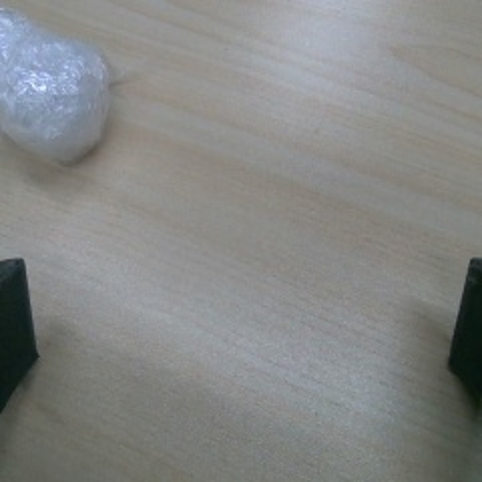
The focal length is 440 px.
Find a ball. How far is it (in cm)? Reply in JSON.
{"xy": [35, 83], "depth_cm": 10.9}
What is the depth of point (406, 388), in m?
0.10
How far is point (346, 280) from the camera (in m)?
0.11
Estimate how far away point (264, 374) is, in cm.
10.0
